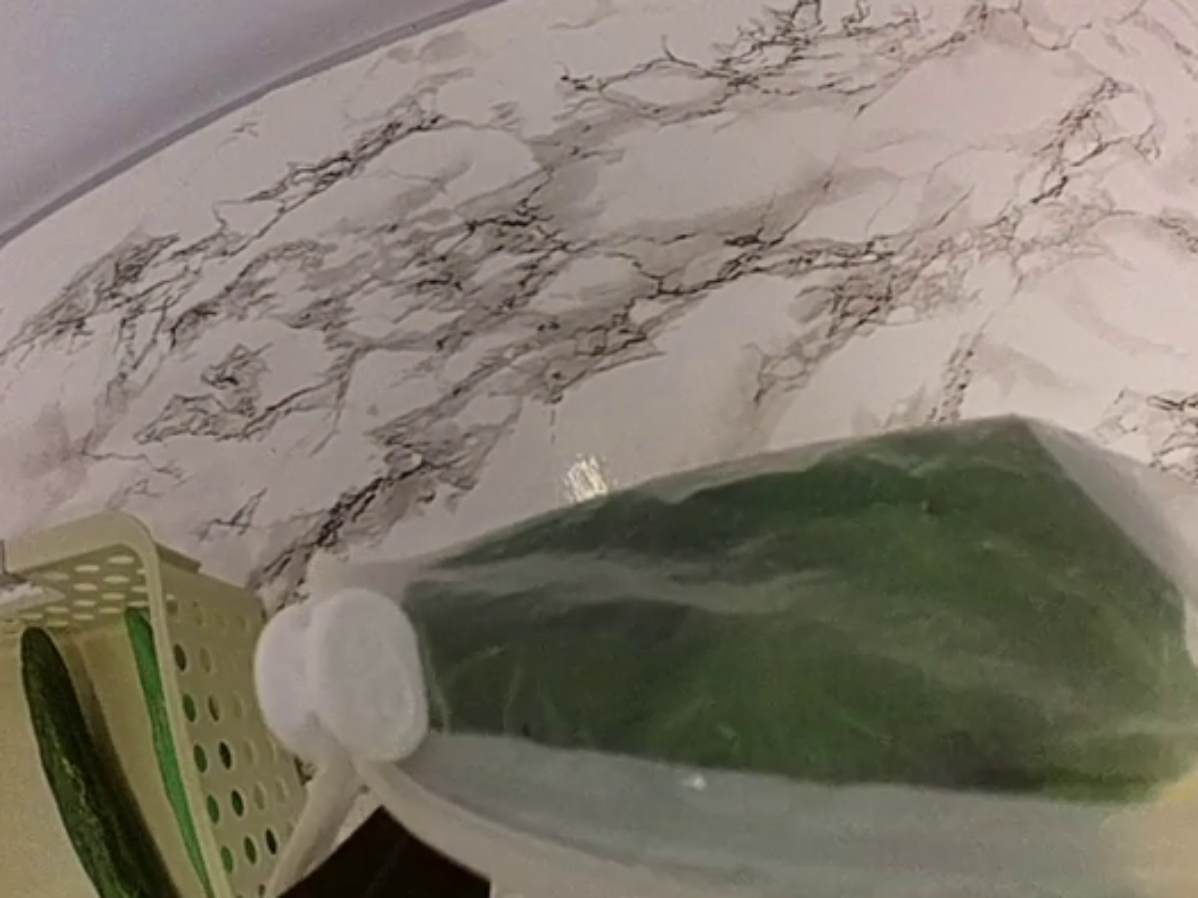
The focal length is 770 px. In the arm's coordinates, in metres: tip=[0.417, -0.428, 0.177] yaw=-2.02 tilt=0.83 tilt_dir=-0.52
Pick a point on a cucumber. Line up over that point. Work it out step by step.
Cucumber: at (117, 851)
Where the gripper would land: (674, 723)
Error right in the picture: about -0.203 m
Error up in the picture: about -0.069 m
Picture right, in the arm's axes = (cos(yaw), sin(yaw)) = (cos(-2.02), sin(-2.02)) = (-0.434, -0.901)
Picture up, in the arm's axes = (-sin(yaw), cos(yaw)) = (0.901, -0.434)
Move = error right * picture right + error up * picture up = -0.203 * (-0.434, -0.901) + (-0.069) * (0.901, -0.434) = (0.026, 0.213) m
Target = tip + move = (0.417, -0.428) + (0.026, 0.213) = (0.443, -0.215) m
Length of the move = sqrt(0.026^2 + 0.213^2) = 0.215 m
Lined up already (within 0.02 m)? 0.215 >= 0.02, so no
